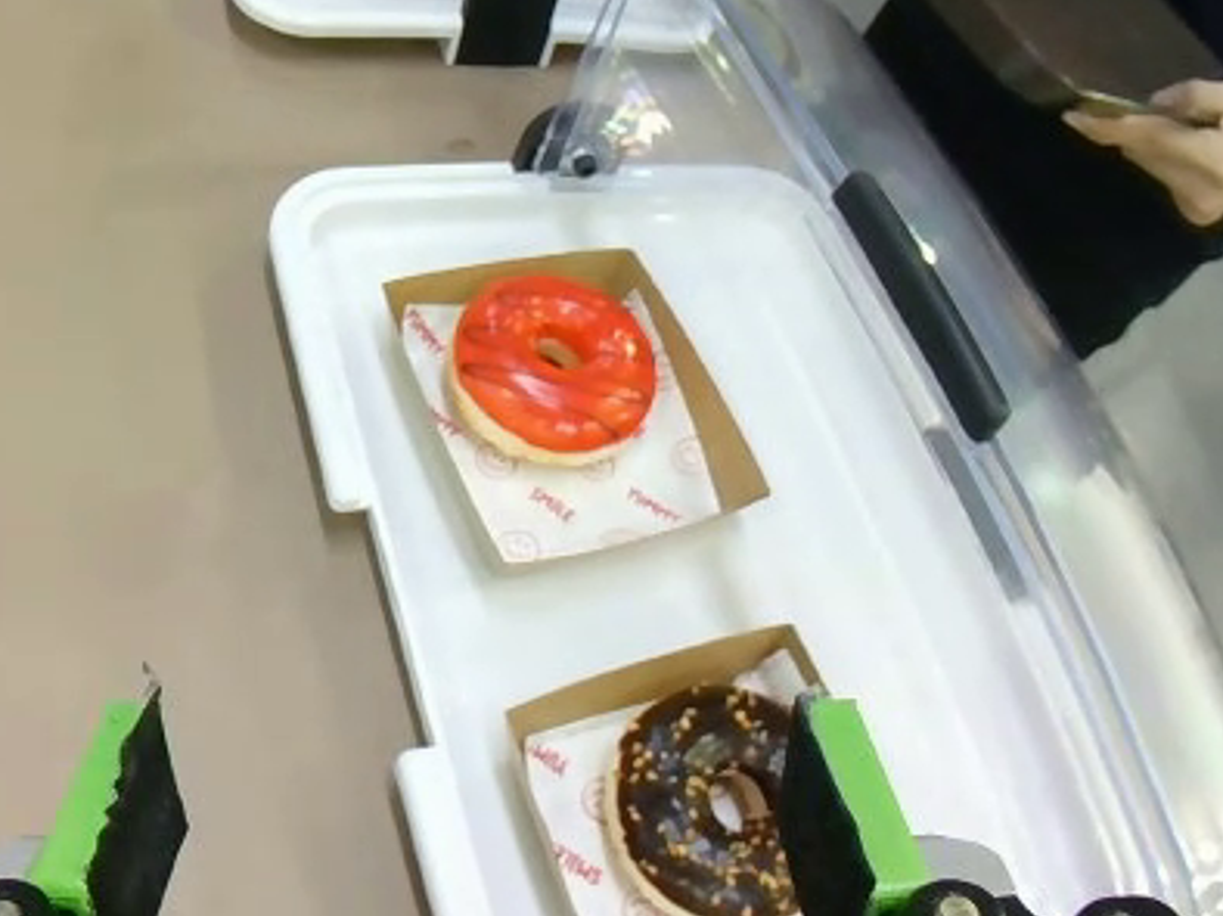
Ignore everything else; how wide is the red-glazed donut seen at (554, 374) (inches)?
approx. 3.6 in
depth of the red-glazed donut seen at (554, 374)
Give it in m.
approx. 0.469 m
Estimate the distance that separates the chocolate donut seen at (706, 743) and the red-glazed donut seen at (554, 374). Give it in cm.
approx. 16.5 cm
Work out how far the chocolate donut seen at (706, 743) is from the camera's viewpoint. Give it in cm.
approx. 39.1 cm
